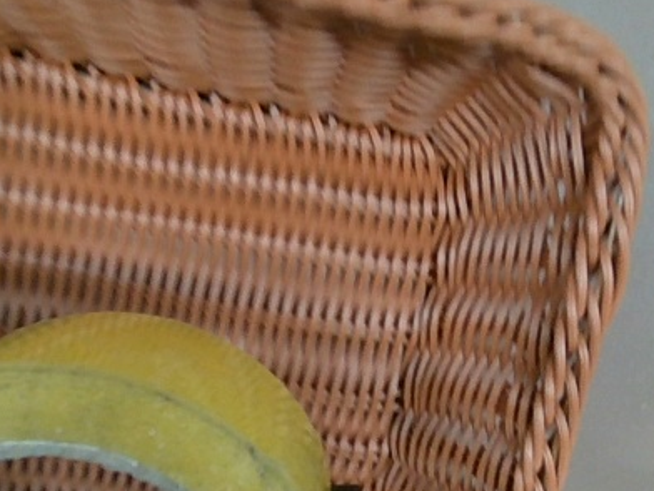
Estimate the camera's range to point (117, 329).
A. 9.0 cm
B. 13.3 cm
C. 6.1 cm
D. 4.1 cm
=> B. 13.3 cm
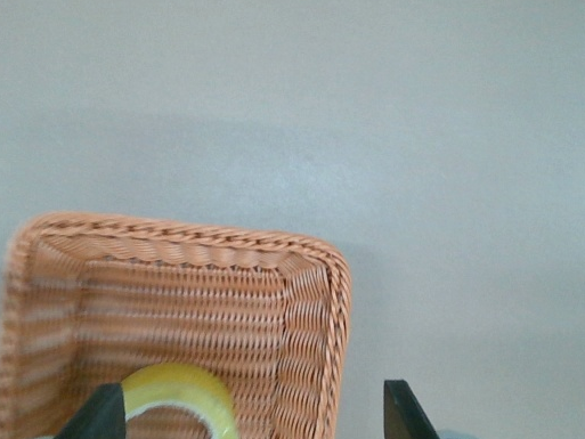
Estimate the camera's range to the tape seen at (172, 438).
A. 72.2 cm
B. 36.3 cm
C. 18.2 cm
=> B. 36.3 cm
